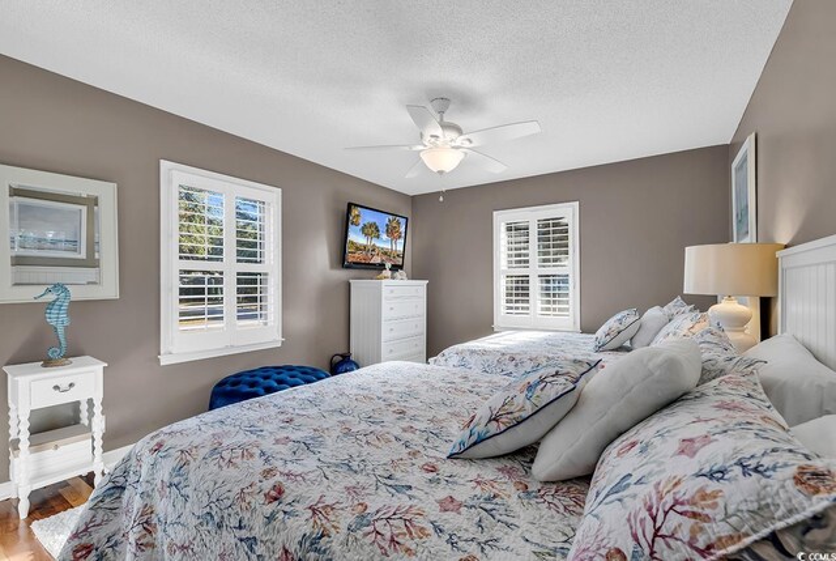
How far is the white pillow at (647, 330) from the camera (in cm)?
314.8
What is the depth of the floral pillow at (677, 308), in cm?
327.3
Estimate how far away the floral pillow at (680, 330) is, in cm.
256.6
